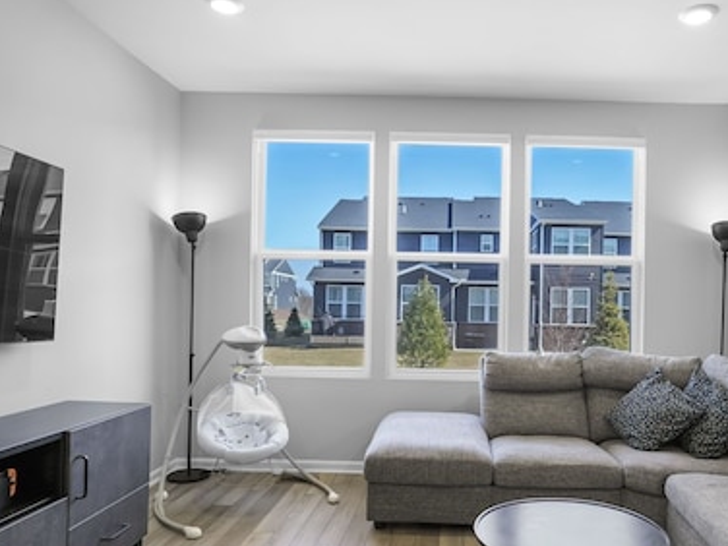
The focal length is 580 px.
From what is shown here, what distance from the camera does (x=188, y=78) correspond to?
4.25 metres

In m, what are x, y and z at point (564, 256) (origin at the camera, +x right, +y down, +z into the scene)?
(1.51, -0.12, 4.14)

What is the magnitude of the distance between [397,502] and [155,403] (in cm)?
192

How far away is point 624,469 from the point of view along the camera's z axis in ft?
9.18

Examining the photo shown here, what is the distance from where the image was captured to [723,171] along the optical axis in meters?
3.95

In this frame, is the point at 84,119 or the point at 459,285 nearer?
the point at 84,119

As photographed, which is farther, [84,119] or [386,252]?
[386,252]

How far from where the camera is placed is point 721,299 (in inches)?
153

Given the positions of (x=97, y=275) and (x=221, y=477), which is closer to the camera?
(x=97, y=275)

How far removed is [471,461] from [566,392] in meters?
0.92

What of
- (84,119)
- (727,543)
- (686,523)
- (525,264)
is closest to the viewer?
(727,543)

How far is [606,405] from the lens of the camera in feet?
11.2

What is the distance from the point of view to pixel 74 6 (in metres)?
3.32

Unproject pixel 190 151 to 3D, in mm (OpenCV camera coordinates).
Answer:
(-1210, -861, 4520)

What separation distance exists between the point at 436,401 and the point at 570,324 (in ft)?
3.80

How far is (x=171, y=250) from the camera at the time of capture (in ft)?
14.3

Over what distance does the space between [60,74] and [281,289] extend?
189cm

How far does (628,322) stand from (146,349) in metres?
3.37

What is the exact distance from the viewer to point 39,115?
309 centimetres

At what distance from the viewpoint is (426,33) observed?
10.8 feet

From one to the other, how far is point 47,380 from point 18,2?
174 centimetres

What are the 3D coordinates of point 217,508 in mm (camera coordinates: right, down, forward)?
(-842, 1408, 3532)

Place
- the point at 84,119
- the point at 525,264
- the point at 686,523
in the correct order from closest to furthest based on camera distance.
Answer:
the point at 686,523, the point at 84,119, the point at 525,264
